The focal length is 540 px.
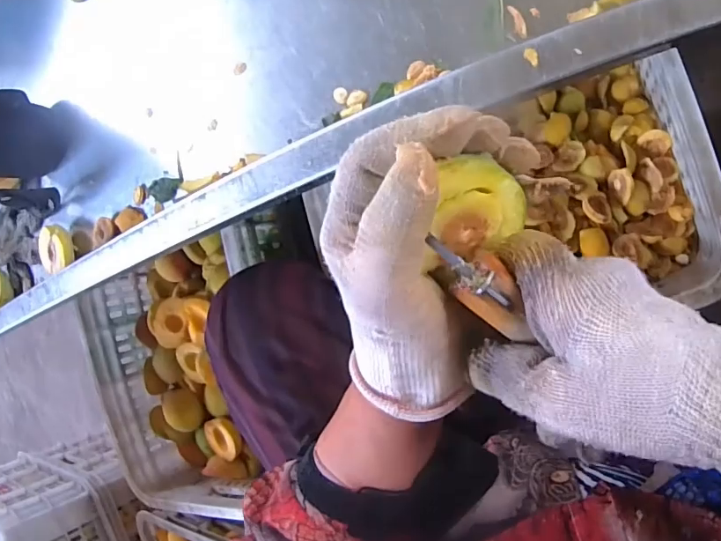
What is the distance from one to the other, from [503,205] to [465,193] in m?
0.020

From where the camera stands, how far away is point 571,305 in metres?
0.180

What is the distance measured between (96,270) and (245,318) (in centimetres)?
13.7

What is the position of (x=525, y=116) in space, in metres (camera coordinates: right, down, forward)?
(0.165, -0.156, 0.513)

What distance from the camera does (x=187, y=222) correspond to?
364 mm

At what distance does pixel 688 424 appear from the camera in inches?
6.11

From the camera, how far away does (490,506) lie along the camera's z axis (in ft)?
1.098

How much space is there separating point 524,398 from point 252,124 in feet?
0.948

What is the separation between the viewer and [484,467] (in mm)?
290

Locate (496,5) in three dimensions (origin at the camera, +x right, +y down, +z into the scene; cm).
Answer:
(8.0, -16.4, 29.8)

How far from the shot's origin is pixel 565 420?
182mm

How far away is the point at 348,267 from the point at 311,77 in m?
0.206

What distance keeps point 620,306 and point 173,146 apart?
38.3 cm

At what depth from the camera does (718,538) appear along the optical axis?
196mm

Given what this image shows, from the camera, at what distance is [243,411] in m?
0.438

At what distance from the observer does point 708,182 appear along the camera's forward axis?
1.142ft

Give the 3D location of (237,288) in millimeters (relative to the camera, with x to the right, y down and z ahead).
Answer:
(-104, 17, 445)
